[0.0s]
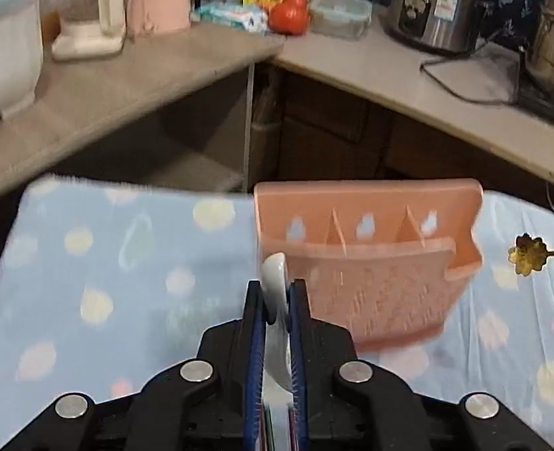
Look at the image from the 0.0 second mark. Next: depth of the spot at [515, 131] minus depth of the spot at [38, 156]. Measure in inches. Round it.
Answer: 8 in
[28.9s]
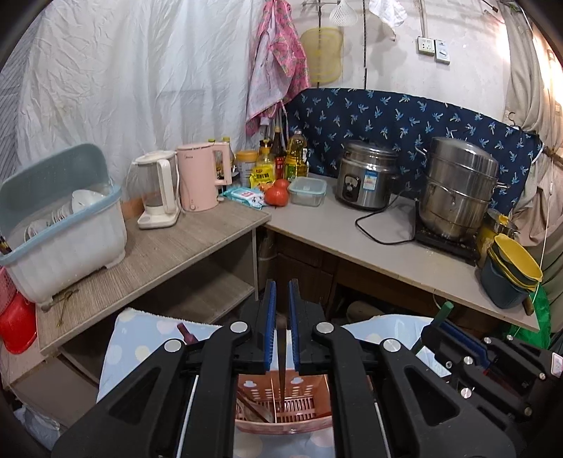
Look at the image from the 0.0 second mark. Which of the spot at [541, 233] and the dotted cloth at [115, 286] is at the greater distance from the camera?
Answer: The spot at [541, 233]
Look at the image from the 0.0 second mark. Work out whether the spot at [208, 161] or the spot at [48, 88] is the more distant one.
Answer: The spot at [208, 161]
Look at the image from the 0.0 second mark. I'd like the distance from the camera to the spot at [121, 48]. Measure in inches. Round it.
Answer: 27 in
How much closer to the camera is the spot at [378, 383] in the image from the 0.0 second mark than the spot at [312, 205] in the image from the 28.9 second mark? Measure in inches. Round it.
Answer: 30 in
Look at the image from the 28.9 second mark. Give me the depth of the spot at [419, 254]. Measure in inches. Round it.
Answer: 23 in
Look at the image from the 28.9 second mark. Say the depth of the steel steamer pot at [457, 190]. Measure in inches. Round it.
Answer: 19 in
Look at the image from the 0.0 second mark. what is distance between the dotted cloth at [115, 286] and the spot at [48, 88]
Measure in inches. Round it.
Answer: 15 in
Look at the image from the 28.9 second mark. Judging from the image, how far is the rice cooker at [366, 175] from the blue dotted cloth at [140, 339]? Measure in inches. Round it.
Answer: 33 in
